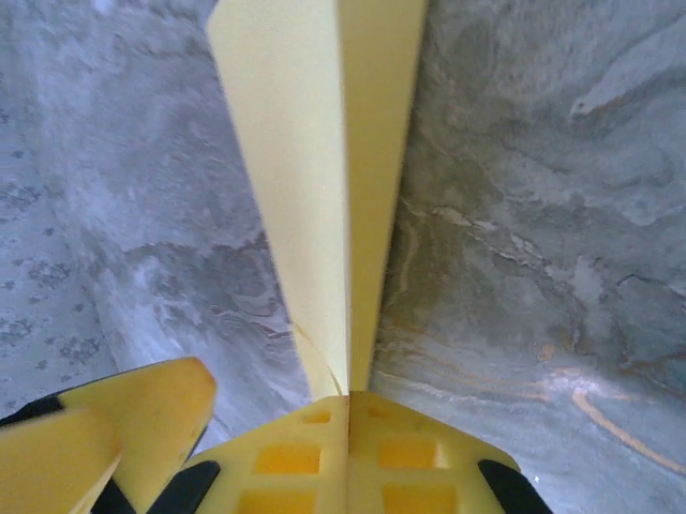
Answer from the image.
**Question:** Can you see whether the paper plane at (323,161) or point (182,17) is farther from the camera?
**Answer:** Point (182,17) is deeper.

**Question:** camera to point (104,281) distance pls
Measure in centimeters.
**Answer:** It's 45.4 centimeters away.

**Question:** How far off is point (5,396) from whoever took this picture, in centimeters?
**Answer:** Depth: 52.3 centimeters.

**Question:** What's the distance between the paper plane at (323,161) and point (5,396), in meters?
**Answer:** I get 0.620 meters.

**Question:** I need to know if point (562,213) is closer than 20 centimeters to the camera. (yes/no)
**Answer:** yes

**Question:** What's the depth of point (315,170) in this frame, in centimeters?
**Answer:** The camera is 12.1 centimeters from point (315,170).

